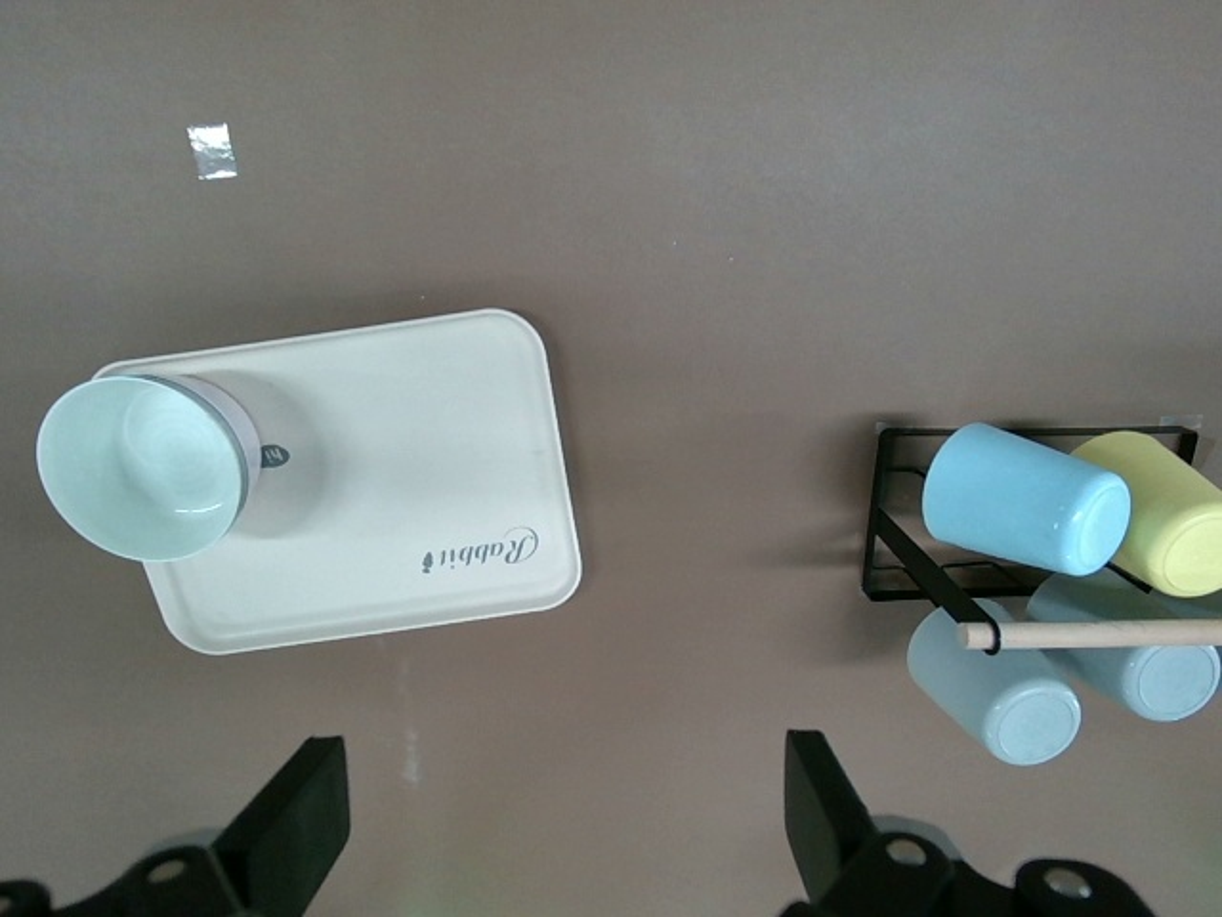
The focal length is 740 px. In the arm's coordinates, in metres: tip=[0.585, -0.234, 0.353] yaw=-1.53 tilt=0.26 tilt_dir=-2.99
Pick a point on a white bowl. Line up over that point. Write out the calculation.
White bowl: at (146, 457)
Going straight down, the gripper lands at: (584, 381)
Error right in the image ≈ -0.290 m
Error up in the image ≈ -0.038 m
Image right, in the arm's axes = (cos(yaw), sin(yaw)) = (cos(-1.53), sin(-1.53)) = (0.041, -0.999)
Image up, in the arm's axes = (-sin(yaw), cos(yaw)) = (0.999, 0.041)
Move = error right * image right + error up * image up = -0.290 * (0.041, -0.999) + (-0.038) * (0.999, 0.041) = (-0.050, 0.288) m
Target = tip + move = (0.585, -0.234) + (-0.050, 0.288) = (0.535, 0.054) m
Length of the move = sqrt((-0.050)^2 + 0.288^2) = 0.292 m
Lined up already (within 0.02 m)? 0.292 >= 0.02, so no
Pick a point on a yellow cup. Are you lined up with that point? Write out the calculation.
Yellow cup: at (1173, 543)
Going straight down, the gripper lands at: (584, 381)
Error right in the image ≈ 0.310 m
Error up in the image ≈ -0.060 m
Image right, in the arm's axes = (cos(yaw), sin(yaw)) = (cos(-1.53), sin(-1.53)) = (0.041, -0.999)
Image up, in the arm's axes = (-sin(yaw), cos(yaw)) = (0.999, 0.041)
Move = error right * image right + error up * image up = 0.310 * (0.041, -0.999) + (-0.060) * (0.999, 0.041) = (-0.047, -0.312) m
Target = tip + move = (0.585, -0.234) + (-0.047, -0.312) = (0.538, -0.546) m
Length of the move = sqrt((-0.047)^2 + (-0.312)^2) = 0.316 m
Lined up (within 0.02 m)? 0.316 >= 0.02, so no
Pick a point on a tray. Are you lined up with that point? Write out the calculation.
Tray: at (413, 507)
Going straight down, the gripper lands at: (584, 381)
Error right in the image ≈ -0.124 m
Error up in the image ≈ -0.086 m
Image right, in the arm's axes = (cos(yaw), sin(yaw)) = (cos(-1.53), sin(-1.53)) = (0.041, -0.999)
Image up, in the arm's axes = (-sin(yaw), cos(yaw)) = (0.999, 0.041)
Move = error right * image right + error up * image up = -0.124 * (0.041, -0.999) + (-0.086) * (0.999, 0.041) = (-0.091, 0.120) m
Target = tip + move = (0.585, -0.234) + (-0.091, 0.120) = (0.494, -0.114) m
Length of the move = sqrt((-0.091)^2 + 0.120^2) = 0.151 m
Lined up (within 0.02 m)? 0.151 >= 0.02, so no
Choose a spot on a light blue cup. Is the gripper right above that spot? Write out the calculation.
Light blue cup: at (1012, 497)
Going straight down, the gripper lands at: (584, 381)
Error right in the image ≈ 0.231 m
Error up in the image ≈ -0.039 m
Image right, in the arm's axes = (cos(yaw), sin(yaw)) = (cos(-1.53), sin(-1.53)) = (0.041, -0.999)
Image up, in the arm's axes = (-sin(yaw), cos(yaw)) = (0.999, 0.041)
Move = error right * image right + error up * image up = 0.231 * (0.041, -0.999) + (-0.039) * (0.999, 0.041) = (-0.029, -0.232) m
Target = tip + move = (0.585, -0.234) + (-0.029, -0.232) = (0.556, -0.466) m
Length of the move = sqrt((-0.029)^2 + (-0.232)^2) = 0.234 m
Lined up (within 0.02 m)? 0.234 >= 0.02, so no
